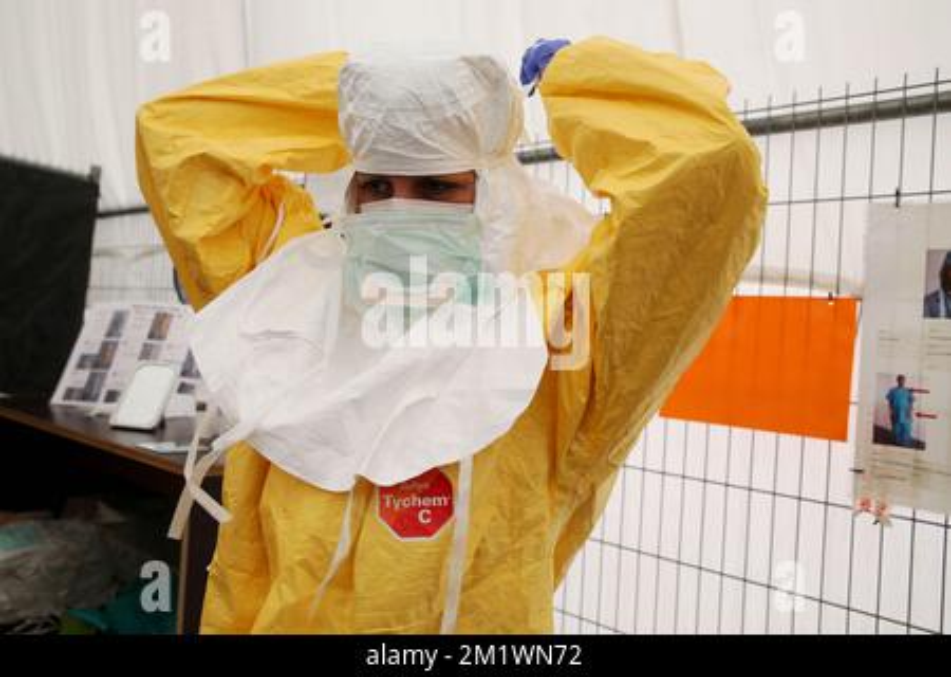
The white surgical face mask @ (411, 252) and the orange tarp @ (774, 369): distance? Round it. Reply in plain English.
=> The direct distance between the white surgical face mask @ (411, 252) and the orange tarp @ (774, 369) works out to 67cm.
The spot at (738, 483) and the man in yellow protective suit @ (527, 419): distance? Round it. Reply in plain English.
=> The direct distance between the spot at (738, 483) and the man in yellow protective suit @ (527, 419) works out to 71cm.
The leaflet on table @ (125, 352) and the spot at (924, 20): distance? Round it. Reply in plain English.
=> The direct distance between the leaflet on table @ (125, 352) and the spot at (924, 20) works out to 176cm.
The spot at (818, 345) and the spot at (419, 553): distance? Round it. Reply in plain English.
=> The direct distance between the spot at (818, 345) and the spot at (419, 553) works out to 76cm.
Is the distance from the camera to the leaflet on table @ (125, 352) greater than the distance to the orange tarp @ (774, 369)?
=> Yes.
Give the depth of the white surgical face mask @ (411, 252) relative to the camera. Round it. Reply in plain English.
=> The camera sees the white surgical face mask @ (411, 252) at a depth of 145cm.
